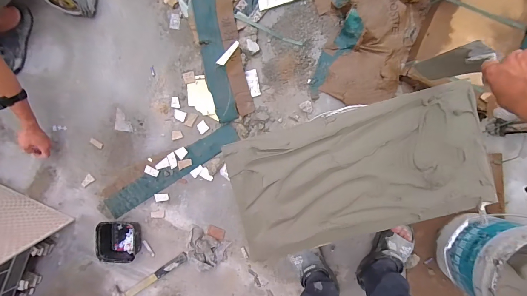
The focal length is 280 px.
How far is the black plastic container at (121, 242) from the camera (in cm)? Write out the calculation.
Edges: (95, 241), (142, 241)
Real size: about 18.5 cm
Apparent size = 142 - 95 = 47 px
Depth = focal length * real size / apparent size = 280 * 18.5 / 47 = 110.2 cm
